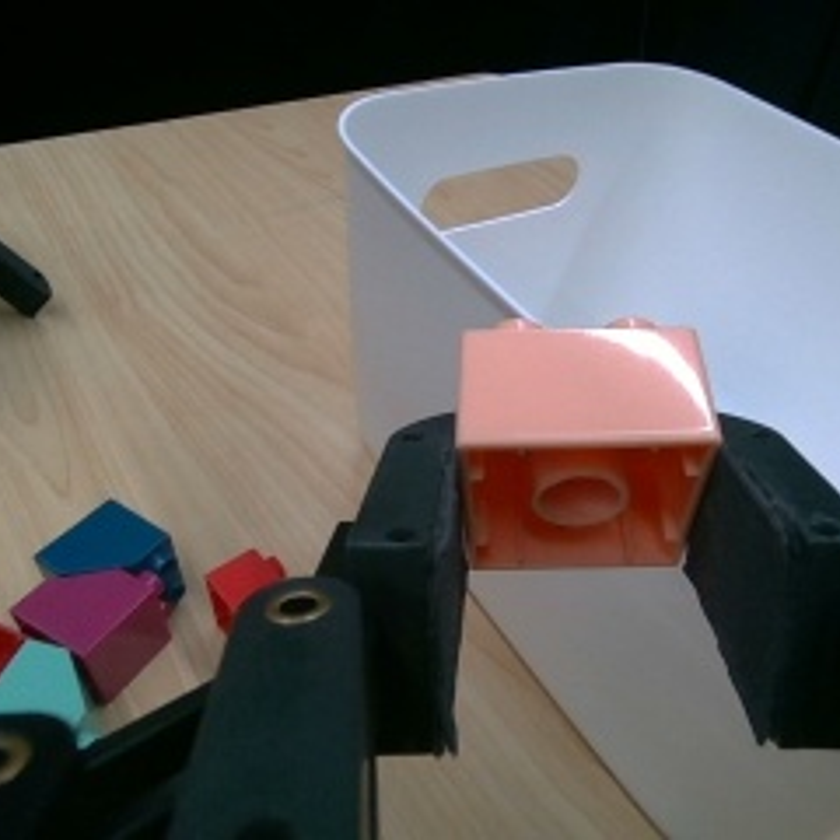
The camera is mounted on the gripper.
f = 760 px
Q1. For the pink block seen at (99, 614), is its width over 0.092 meters?
A1. no

Q2. What is the depth value of the blue block seen at (113, 540)? Tell me briefly.
A2. Looking through the camera, the blue block seen at (113, 540) is about 0.256 meters away.

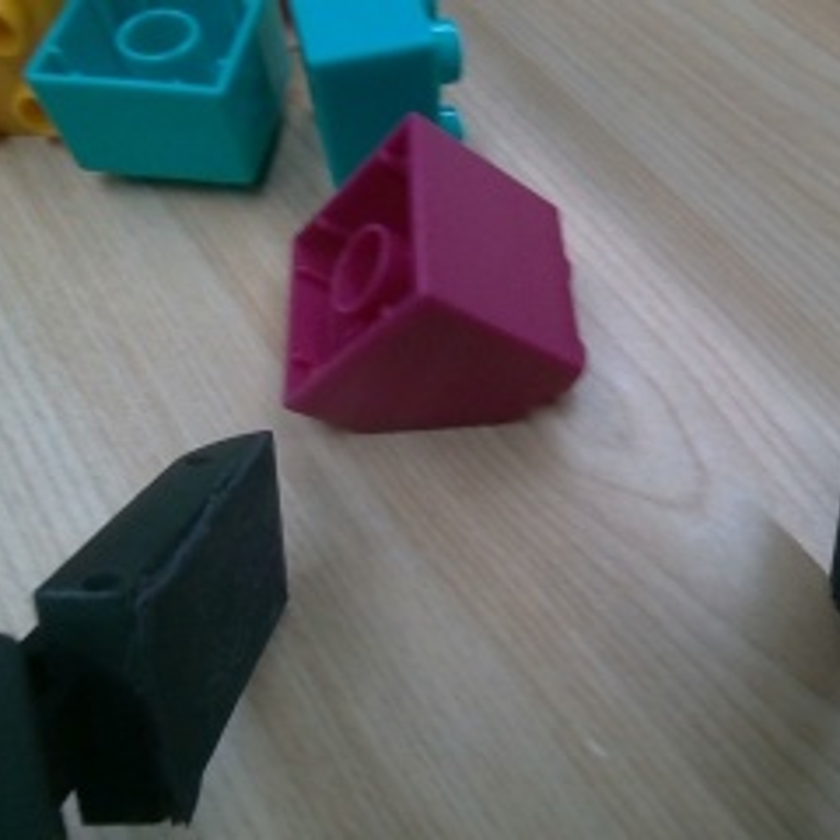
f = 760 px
Q3. For the magenta block, is its width over 0.1 meters?
A3. no

Q4. What is the depth value of the magenta block? Tell me briefly.
A4. Looking through the camera, the magenta block is about 0.095 meters away.

